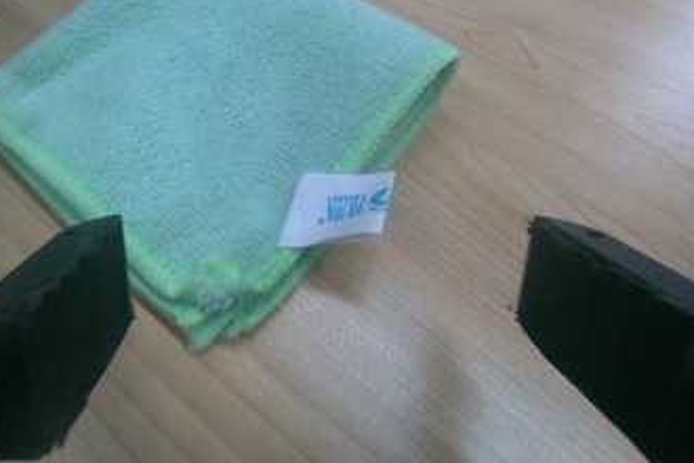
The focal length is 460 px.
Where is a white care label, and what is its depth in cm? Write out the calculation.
Position in the image: (341, 203)
Opposite edges: (288, 210), (387, 208)
Size in pixels = √((387 - 288)² + (210 - 208)²) = 99 px
True size ≈ 2.7 cm
Depth = focal length × true size / size in pixels = 460 × 2.7 / 99 = 12.5 cm
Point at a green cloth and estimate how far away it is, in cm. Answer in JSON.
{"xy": [223, 78], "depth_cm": 15.2}
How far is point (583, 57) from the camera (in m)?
0.178
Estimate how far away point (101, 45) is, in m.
0.161
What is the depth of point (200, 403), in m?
0.122
